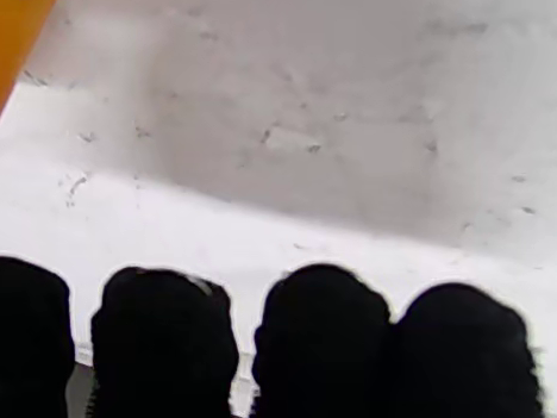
Looking through the camera, point [70, 157] is about 18.3 centimetres away.
Looking through the camera, point [337, 183] is about 16.2 centimetres away.
Point [293, 67] lies at a distance from point [246, 52] of about 0.9 centimetres.
In the real scene, point [72, 132] and point [70, 157] are separated by 1.3 centimetres, point to point.
The picture puts point [72, 132] at a depth of 17.3 centimetres.
Point [246, 52] has a depth from the camera of 13.4 centimetres.
The distance between the lens and point [515, 122] is 13.3 centimetres.
